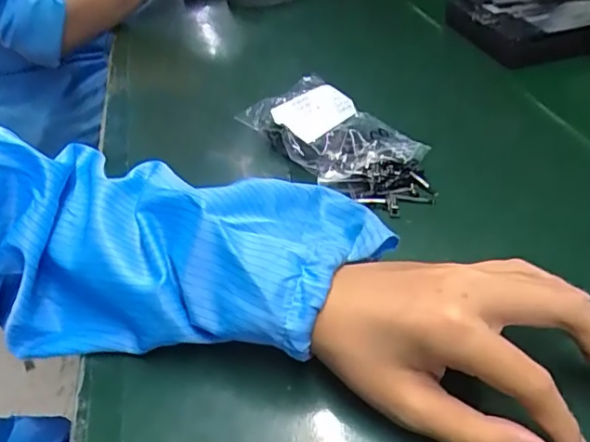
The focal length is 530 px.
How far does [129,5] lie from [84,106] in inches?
7.87

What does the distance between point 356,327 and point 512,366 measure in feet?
0.220

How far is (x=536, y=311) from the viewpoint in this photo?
0.230 m

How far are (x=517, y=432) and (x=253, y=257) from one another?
14.1cm

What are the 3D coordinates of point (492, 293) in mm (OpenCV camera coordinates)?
(87, 32, 234)

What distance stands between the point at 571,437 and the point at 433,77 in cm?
41.6

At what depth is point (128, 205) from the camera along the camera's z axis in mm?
314

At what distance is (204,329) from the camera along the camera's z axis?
28.0 centimetres

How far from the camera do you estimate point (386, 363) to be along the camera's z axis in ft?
0.783

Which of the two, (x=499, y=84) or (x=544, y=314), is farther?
(x=499, y=84)

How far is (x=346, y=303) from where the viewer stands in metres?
0.256

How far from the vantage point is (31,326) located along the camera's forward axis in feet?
1.032

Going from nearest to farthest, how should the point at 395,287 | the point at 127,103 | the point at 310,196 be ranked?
the point at 395,287, the point at 310,196, the point at 127,103

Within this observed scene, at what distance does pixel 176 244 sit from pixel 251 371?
0.081 meters

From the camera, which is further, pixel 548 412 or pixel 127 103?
pixel 127 103

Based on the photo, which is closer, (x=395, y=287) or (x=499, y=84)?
(x=395, y=287)

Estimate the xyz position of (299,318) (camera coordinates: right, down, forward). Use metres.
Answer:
(0.002, 0.048, 0.257)

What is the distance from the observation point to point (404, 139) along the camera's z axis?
411 mm

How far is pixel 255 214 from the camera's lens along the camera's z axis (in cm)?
29.7

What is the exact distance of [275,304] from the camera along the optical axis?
259 mm

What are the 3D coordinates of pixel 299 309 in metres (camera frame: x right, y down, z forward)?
(0.002, 0.043, 0.257)

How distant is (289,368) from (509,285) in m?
0.120

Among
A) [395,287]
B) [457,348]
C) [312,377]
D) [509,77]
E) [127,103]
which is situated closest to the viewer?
[457,348]
